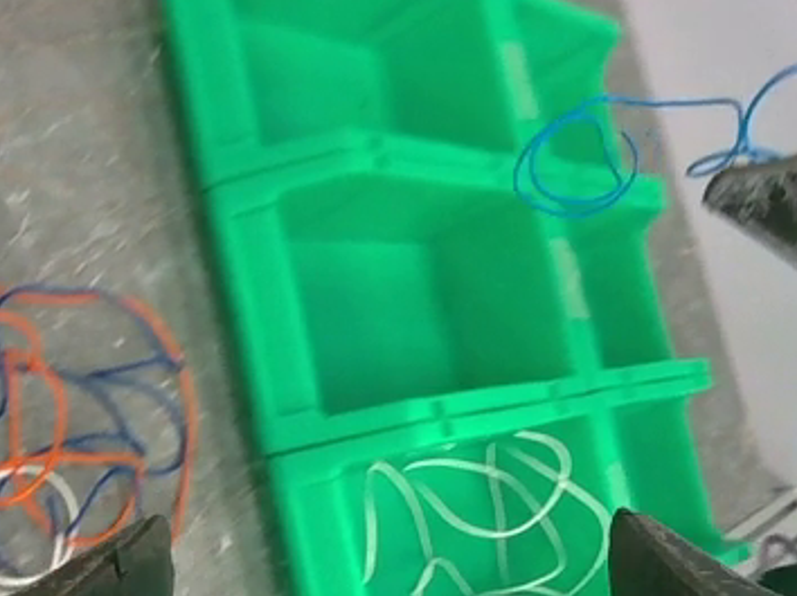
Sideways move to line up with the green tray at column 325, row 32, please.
0.037 m to the left
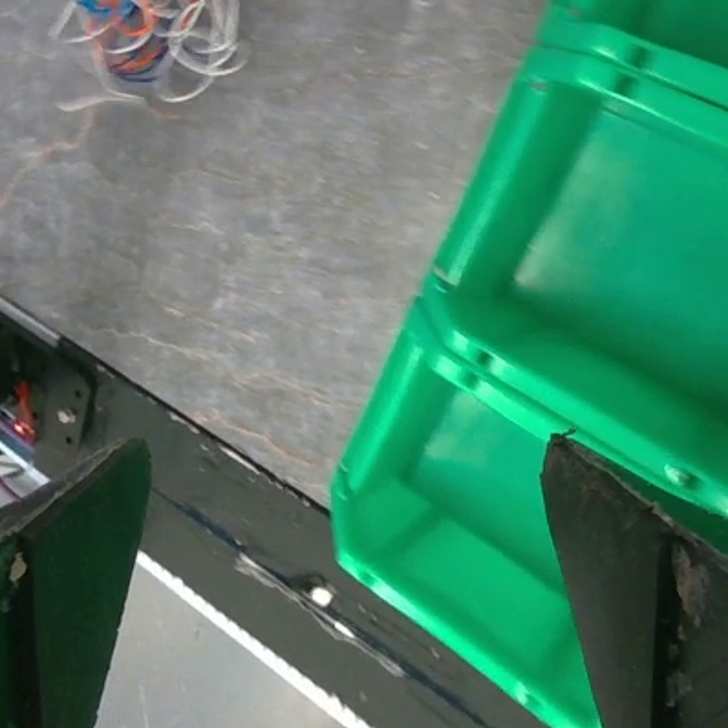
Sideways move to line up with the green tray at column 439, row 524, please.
0.050 m to the right
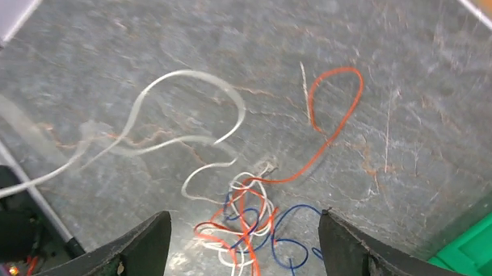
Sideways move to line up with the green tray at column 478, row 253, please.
0.184 m to the right
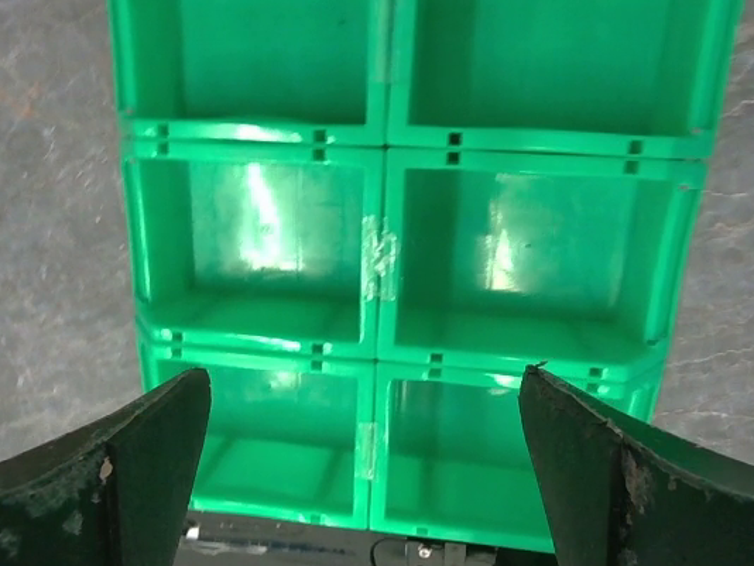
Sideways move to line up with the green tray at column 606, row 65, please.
0.148 m to the right
